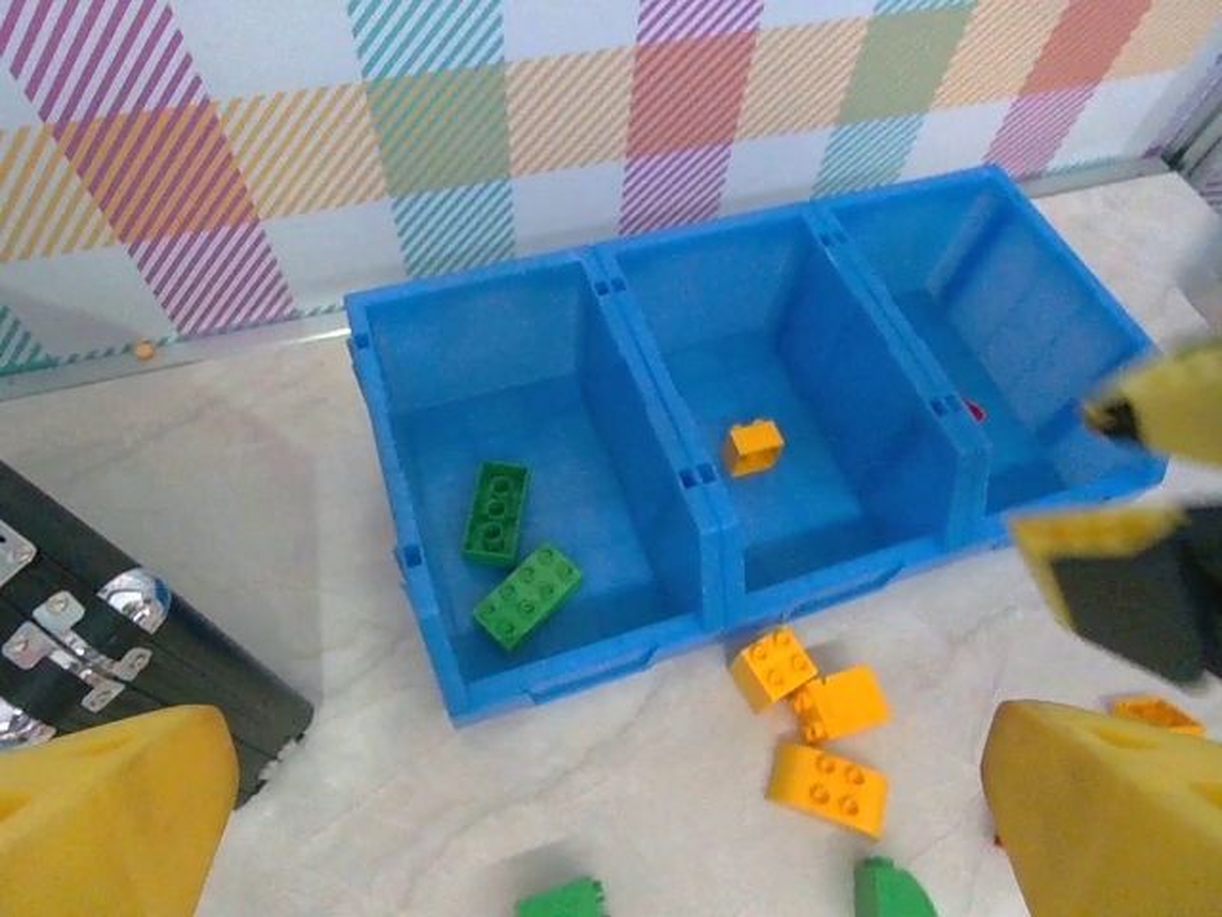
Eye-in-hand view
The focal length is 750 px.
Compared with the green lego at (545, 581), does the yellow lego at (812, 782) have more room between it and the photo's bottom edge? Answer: no
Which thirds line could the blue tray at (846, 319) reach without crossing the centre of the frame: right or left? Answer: right
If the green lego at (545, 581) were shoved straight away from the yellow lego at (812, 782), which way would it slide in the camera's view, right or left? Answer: left
